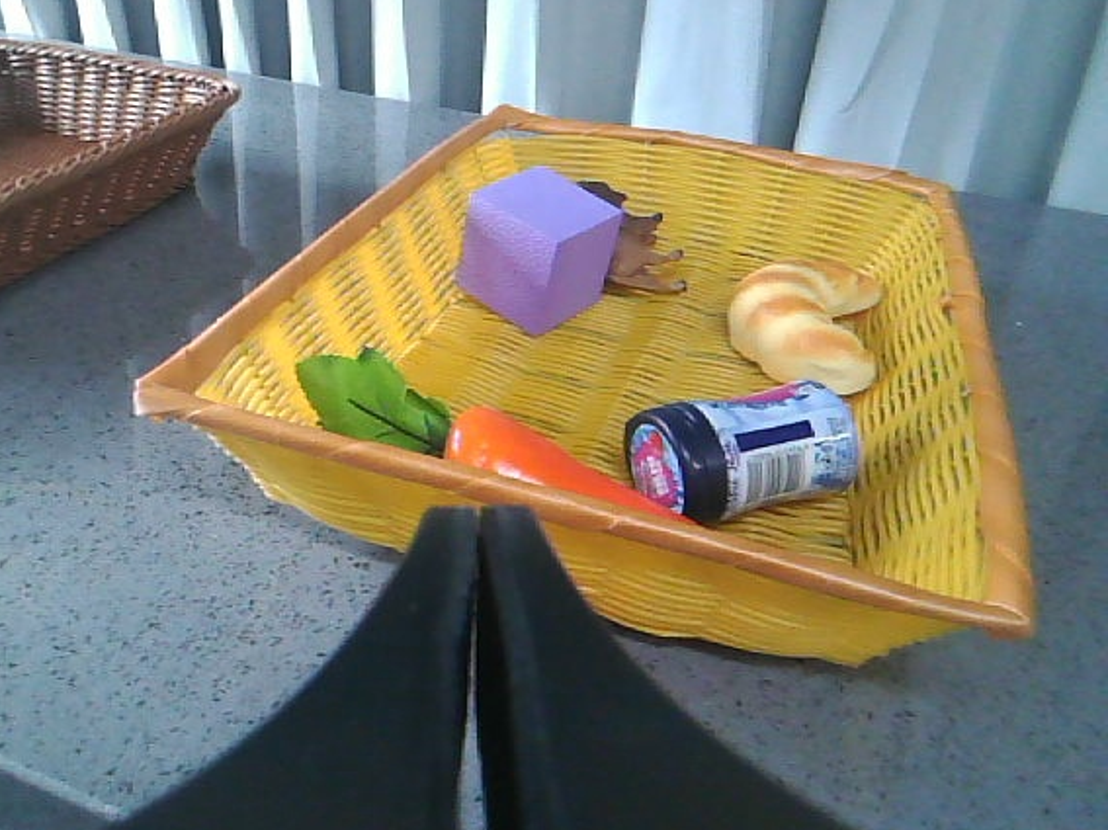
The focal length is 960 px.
Is the yellow basket at (897, 561) closest to the left or right edge of the photo?
=> right
Would cropping away the right half of the photo leave the croissant in it?
=> no
Suppose someone pokes the croissant so it slides right in the picture; does it go toward the centre or away from the centre of the frame?
=> away from the centre
Tearing strips off a print of this image starting at its bottom, which of the carrot or the croissant is torn away first?
=> the carrot
